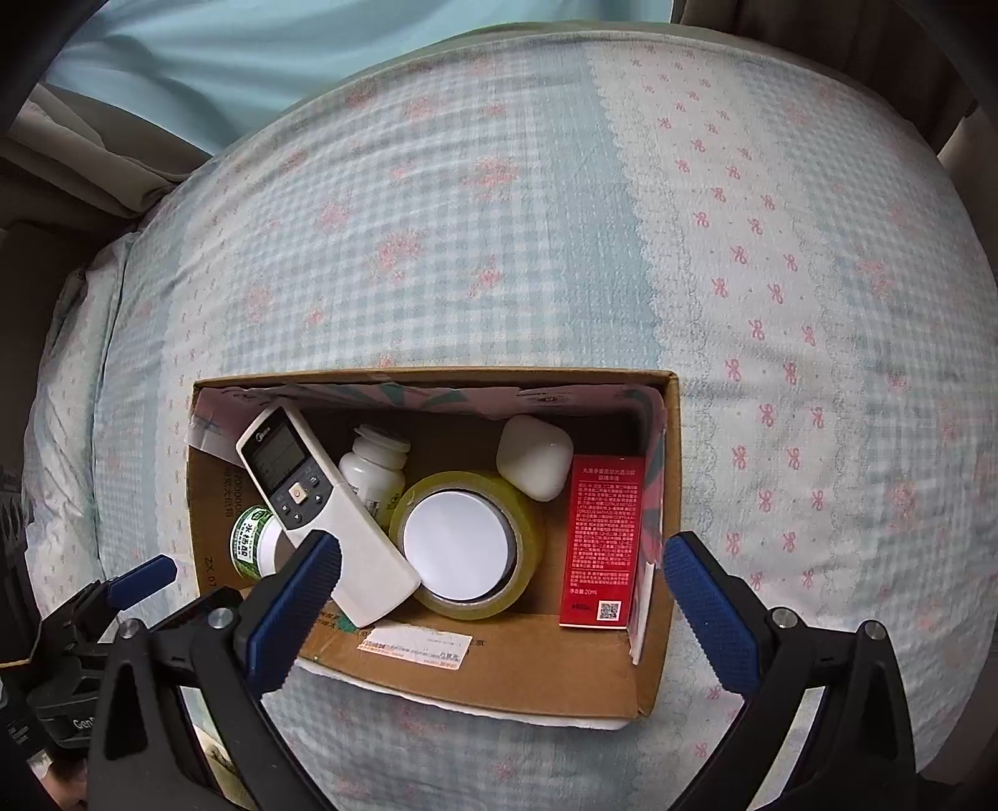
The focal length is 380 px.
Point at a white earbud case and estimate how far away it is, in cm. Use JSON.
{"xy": [534, 458], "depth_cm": 21.2}
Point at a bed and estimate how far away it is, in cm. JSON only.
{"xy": [811, 311], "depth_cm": 20.8}
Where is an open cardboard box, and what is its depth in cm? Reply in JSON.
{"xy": [531, 661], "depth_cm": 18.5}
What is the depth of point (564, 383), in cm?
16.3
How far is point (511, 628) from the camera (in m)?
0.22
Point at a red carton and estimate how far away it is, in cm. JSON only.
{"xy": [602, 543], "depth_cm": 20.1}
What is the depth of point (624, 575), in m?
0.20
